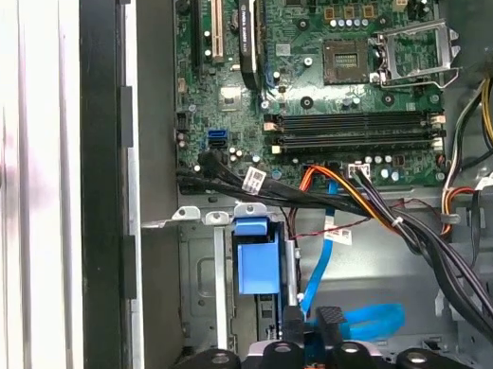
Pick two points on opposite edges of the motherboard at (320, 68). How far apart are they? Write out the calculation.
Physical size ≈ 24.3 cm
Edge pixels: (176, 68), (448, 68)
Apparent size = 448 - 176 = 272 px
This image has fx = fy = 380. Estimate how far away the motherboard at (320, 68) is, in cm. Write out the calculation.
Depth = focal length · physical size / apparent size = 380 · 24.3 / 272 = 33.9 cm
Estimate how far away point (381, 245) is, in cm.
35.7
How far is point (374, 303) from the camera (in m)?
0.354
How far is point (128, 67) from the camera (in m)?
0.194
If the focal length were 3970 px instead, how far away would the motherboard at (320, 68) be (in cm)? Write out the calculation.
Depth = focal length · physical size / apparent size = 3970 · 24.3 / 272 = 354.7 cm
